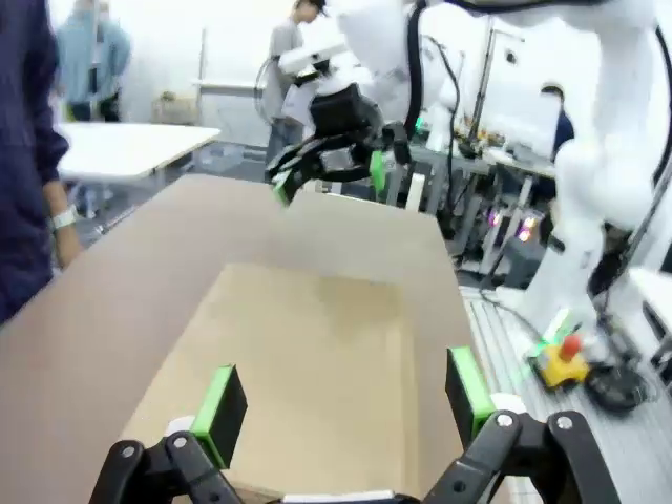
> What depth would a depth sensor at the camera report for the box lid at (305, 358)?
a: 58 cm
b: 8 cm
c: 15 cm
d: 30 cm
d
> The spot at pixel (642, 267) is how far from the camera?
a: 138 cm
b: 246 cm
b
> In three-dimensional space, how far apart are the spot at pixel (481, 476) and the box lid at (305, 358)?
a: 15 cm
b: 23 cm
b
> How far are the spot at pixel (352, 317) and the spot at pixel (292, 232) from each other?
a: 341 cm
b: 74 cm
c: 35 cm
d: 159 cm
c
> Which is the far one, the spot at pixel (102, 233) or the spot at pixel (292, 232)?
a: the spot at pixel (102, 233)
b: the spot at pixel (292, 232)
a
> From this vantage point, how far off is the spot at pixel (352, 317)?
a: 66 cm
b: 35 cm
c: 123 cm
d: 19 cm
b
